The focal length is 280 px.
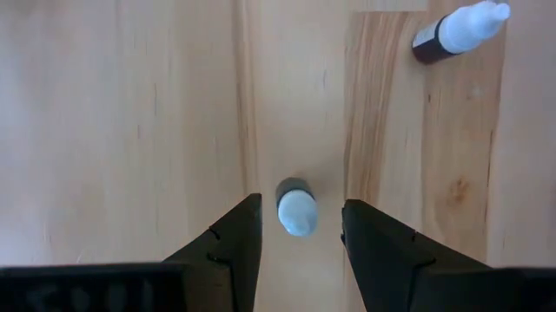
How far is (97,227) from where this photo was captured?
15.3cm

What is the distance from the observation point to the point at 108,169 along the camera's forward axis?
0.15m

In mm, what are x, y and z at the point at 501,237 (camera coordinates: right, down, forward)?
(131, 47, 164)

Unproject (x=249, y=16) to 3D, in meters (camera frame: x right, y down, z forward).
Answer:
(-0.016, -0.072, 0.142)

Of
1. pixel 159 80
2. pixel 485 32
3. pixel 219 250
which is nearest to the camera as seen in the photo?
pixel 219 250

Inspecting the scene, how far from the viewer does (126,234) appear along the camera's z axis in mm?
154

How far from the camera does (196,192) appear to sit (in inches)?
6.02

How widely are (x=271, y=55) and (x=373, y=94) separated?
58 millimetres

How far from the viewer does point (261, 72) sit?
0.15 meters

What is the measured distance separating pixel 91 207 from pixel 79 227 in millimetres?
14

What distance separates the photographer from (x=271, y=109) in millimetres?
149

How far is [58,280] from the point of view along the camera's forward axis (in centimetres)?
3.4

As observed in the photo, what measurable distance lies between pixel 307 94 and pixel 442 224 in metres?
0.11

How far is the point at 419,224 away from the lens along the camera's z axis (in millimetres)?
161

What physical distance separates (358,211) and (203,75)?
0.10m

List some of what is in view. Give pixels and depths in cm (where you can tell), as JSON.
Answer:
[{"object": "small white-capped bottle", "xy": [296, 206]}, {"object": "desk", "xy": [122, 121], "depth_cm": 14.6}]

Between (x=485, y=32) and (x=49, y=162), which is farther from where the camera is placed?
(x=49, y=162)

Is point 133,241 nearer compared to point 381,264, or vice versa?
point 381,264
